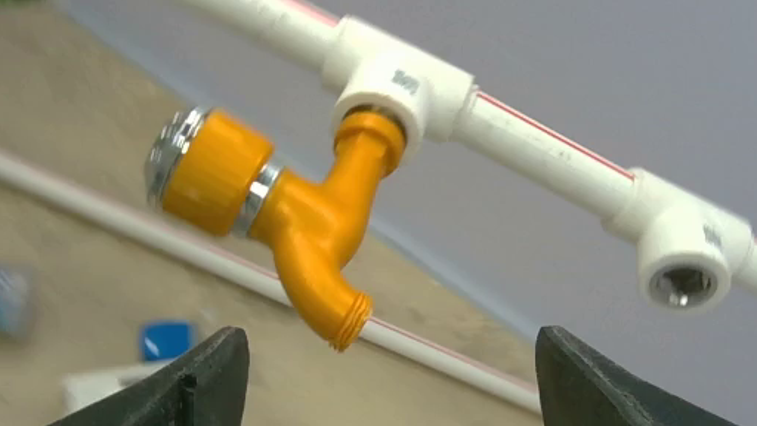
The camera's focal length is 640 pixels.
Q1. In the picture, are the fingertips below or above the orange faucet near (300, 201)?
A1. Below.

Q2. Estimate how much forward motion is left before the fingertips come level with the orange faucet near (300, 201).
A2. 62 millimeters.

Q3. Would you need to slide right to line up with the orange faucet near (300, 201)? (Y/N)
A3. N.

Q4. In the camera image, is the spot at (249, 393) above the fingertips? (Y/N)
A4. N.

